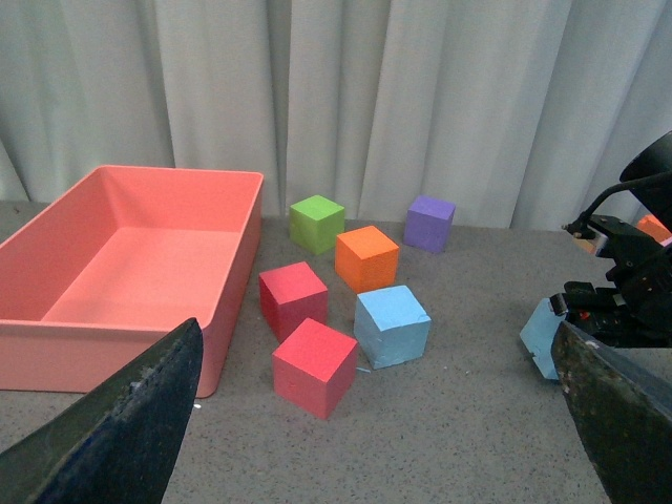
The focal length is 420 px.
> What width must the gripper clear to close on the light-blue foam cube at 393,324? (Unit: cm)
approximately 8.6 centimetres
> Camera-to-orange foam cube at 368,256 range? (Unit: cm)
approximately 52.9 centimetres
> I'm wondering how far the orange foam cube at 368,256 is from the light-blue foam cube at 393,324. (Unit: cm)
approximately 12.6 centimetres
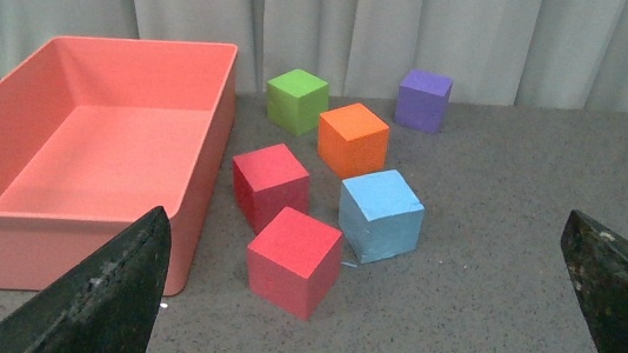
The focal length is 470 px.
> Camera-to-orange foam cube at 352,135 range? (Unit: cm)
approximately 53.0 centimetres
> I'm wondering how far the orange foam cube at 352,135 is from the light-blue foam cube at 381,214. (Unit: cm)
approximately 12.9 centimetres
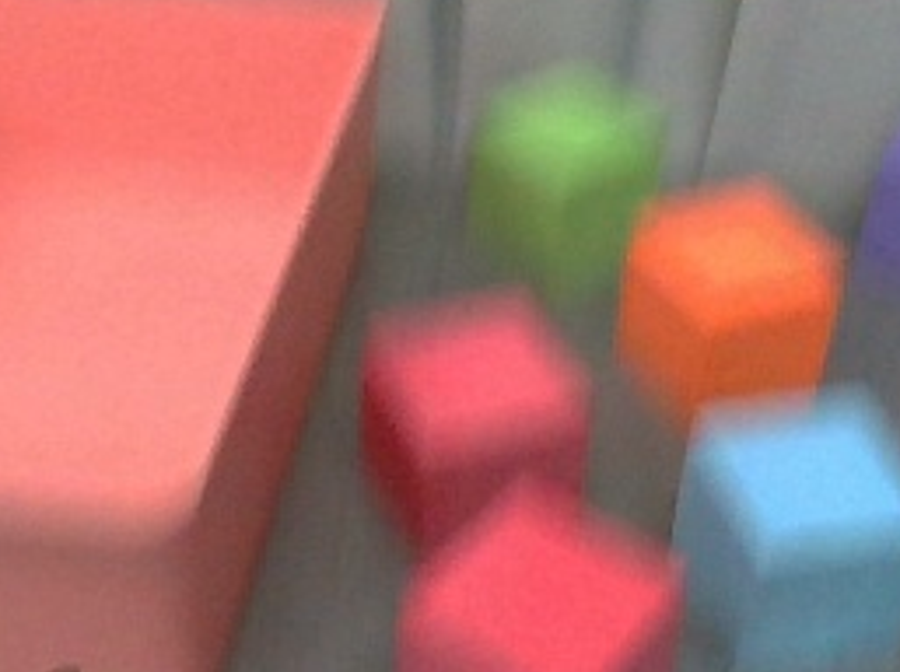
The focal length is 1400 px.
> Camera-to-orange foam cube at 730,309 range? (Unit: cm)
approximately 50.9 centimetres
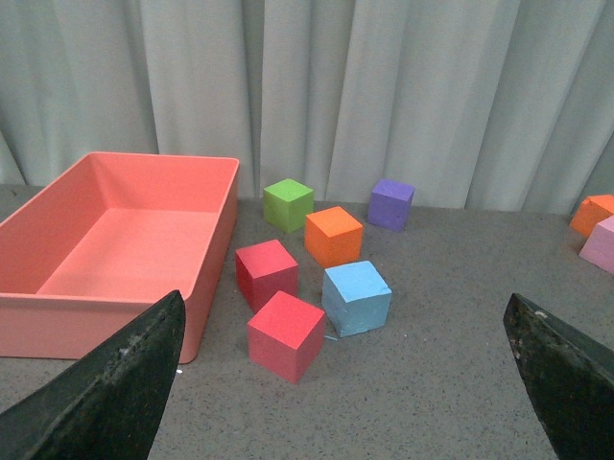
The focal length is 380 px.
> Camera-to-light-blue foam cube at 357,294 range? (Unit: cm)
approximately 42.9 centimetres
